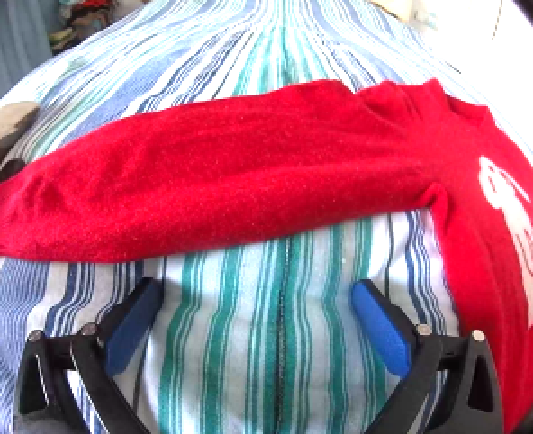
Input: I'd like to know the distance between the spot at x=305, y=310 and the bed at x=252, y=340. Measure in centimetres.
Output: 2.4
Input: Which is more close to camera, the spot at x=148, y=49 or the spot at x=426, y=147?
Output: spot at x=426, y=147
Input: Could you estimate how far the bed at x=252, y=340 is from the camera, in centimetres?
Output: 7.7
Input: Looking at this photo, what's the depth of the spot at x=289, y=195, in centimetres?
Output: 10.2
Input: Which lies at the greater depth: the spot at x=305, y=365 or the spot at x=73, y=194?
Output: spot at x=73, y=194
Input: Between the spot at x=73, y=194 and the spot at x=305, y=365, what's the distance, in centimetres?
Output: 14.4
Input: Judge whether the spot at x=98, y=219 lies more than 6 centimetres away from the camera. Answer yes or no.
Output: Yes
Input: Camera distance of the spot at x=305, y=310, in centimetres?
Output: 8.5
